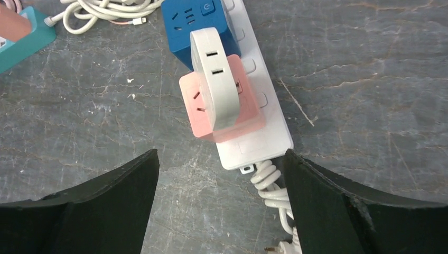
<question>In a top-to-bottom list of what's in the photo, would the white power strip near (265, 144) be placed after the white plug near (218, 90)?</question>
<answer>Yes.</answer>
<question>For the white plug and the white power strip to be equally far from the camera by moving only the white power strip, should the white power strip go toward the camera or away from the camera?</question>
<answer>Toward the camera.</answer>
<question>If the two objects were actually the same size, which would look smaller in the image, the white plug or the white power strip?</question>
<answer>The white power strip.</answer>
